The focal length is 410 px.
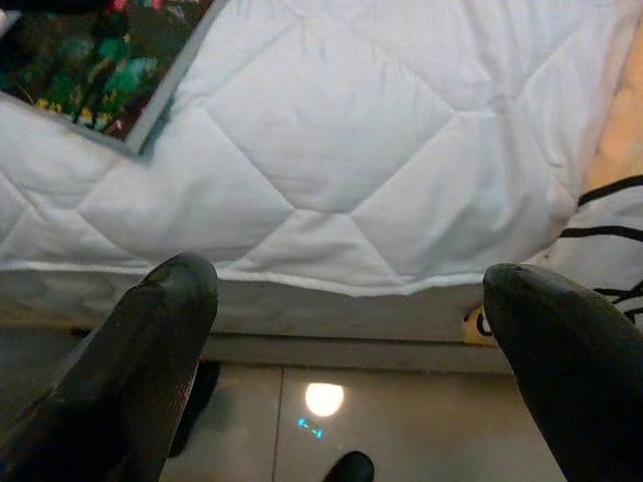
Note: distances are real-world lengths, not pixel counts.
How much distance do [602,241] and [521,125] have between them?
0.287 feet

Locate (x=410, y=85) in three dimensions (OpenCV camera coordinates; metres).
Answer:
(0.054, -0.094, 0.250)

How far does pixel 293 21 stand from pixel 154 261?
198 millimetres

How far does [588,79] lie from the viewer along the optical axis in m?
0.235

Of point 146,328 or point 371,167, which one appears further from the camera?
point 371,167

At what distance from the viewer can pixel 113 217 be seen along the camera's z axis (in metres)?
0.293

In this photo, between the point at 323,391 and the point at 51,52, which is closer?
the point at 51,52

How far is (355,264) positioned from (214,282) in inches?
7.45

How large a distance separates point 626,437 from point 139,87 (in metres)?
0.298

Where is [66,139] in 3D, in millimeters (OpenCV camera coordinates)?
(-177, -69, 283)

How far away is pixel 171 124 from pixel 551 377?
10.38 inches

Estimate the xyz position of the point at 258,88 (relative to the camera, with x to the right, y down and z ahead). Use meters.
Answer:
(-0.041, -0.097, 0.266)

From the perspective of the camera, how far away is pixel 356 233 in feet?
0.892

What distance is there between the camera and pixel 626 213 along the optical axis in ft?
0.781

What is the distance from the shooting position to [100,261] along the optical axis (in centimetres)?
31.3

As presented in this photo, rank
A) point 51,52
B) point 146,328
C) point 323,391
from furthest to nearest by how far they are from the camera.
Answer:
point 323,391 > point 51,52 > point 146,328

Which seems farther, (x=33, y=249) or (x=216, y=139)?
(x=33, y=249)

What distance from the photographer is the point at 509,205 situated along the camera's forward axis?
25.1 centimetres

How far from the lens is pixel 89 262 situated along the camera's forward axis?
12.42 inches

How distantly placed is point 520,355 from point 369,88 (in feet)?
0.671

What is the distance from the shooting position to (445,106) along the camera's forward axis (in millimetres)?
246

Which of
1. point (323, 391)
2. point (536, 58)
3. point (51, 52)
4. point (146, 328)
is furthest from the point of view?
point (323, 391)

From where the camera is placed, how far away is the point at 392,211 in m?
0.262
